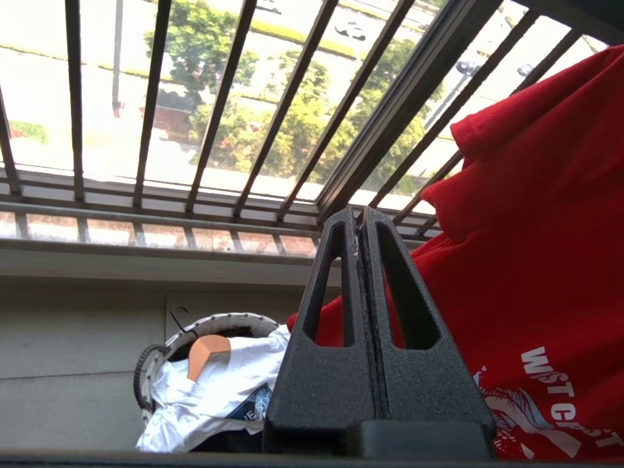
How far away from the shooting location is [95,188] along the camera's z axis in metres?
1.056

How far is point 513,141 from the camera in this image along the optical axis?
0.384 m

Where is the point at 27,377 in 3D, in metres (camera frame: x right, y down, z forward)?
(-0.685, 0.346, 1.022)

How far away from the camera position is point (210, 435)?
85.3cm

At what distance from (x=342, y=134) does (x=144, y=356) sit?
2.325 feet

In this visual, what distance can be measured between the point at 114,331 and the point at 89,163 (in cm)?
44.9

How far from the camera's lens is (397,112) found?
3.301ft

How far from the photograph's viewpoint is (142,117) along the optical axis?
938 mm

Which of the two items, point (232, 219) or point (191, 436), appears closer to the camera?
point (191, 436)

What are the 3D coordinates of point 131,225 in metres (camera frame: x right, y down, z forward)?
(-0.459, -0.022, 1.088)

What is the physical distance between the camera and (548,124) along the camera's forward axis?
1.186 feet

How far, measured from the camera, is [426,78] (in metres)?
0.962

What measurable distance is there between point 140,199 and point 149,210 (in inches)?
1.35

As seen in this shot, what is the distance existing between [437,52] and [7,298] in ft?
3.926

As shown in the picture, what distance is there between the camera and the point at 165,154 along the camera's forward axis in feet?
3.394

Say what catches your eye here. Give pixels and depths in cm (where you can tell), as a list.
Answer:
- railing (343,111): 101.3 cm
- basket (216,322): 100.1 cm
- red shirt (587,247)

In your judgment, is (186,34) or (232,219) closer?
(186,34)
